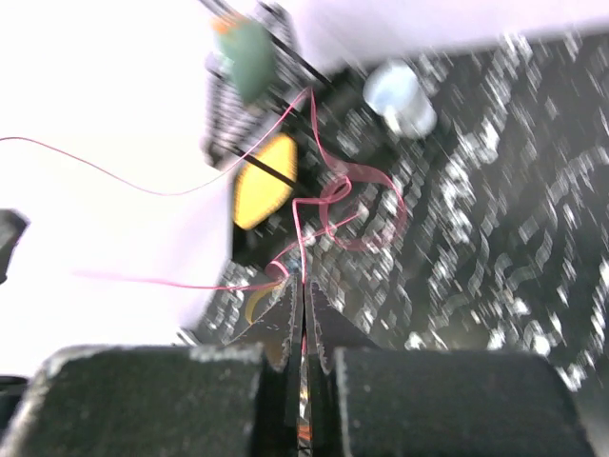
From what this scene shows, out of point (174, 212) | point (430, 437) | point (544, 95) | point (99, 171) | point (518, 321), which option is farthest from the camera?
point (174, 212)

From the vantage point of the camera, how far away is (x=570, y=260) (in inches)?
17.31

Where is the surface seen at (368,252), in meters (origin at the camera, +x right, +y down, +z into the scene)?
(0.104, 0.035, 0.641)

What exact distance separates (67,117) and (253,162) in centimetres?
40.0

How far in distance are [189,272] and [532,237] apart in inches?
29.66

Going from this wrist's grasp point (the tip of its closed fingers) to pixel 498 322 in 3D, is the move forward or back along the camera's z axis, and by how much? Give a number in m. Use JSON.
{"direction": "forward", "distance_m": 0.319}

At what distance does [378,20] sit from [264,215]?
0.43m

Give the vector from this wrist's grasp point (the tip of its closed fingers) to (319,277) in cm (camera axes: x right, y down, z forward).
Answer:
(2.2, 6.4, 54.9)

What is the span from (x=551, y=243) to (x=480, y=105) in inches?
10.30

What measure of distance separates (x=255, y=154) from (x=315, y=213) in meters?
0.26

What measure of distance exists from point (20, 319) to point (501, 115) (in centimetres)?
95.0

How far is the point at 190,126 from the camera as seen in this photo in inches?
33.69

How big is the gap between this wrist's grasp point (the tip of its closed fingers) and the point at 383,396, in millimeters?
113

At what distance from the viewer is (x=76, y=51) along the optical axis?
0.69 meters

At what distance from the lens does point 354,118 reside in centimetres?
79.3

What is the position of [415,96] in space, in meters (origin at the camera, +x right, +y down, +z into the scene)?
(0.172, -0.218, 0.594)

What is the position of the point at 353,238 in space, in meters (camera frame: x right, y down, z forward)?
(0.082, 0.011, 0.676)

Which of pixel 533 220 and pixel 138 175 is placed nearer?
pixel 533 220

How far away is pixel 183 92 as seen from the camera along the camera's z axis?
2.709 feet

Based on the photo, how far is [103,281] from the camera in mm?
812

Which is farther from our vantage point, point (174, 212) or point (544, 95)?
point (174, 212)

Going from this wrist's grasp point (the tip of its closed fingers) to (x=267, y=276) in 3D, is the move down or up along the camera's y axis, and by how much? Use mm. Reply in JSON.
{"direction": "down", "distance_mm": 74}

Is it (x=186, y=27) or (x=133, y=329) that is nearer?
(x=186, y=27)

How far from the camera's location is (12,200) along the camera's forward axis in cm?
67.9

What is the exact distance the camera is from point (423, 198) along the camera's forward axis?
608 mm

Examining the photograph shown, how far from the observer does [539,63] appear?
55.7 centimetres

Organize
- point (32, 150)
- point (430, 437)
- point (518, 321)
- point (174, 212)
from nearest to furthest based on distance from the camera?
1. point (430, 437)
2. point (518, 321)
3. point (32, 150)
4. point (174, 212)
